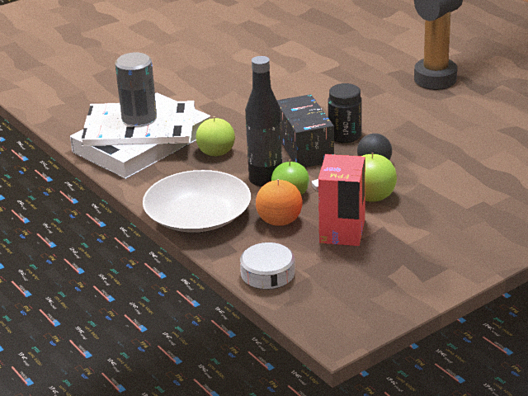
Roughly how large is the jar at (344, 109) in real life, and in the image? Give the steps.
Physical size: about 10.9 cm
Opposite edges: (344, 83), (344, 143)
Apparent size = 143 - 83 = 60 px
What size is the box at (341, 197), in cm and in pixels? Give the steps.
Physical size: about 14.4 cm
Opposite edges: (341, 155), (341, 244)
Apparent size = 244 - 155 = 89 px
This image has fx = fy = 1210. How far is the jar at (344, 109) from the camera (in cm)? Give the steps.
Depth = focal length * physical size / apparent size = 1210 * 10.9 / 60 = 219.8 cm
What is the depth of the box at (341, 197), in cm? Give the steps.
Depth = focal length * physical size / apparent size = 1210 * 14.4 / 89 = 195.8 cm
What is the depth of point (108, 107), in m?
2.291
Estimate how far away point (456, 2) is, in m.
2.328
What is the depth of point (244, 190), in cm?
206.0
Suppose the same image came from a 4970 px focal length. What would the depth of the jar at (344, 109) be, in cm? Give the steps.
Depth = focal length * physical size / apparent size = 4970 * 10.9 / 60 = 902.9 cm
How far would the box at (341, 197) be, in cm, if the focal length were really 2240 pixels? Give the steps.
Depth = focal length * physical size / apparent size = 2240 * 14.4 / 89 = 362.4 cm
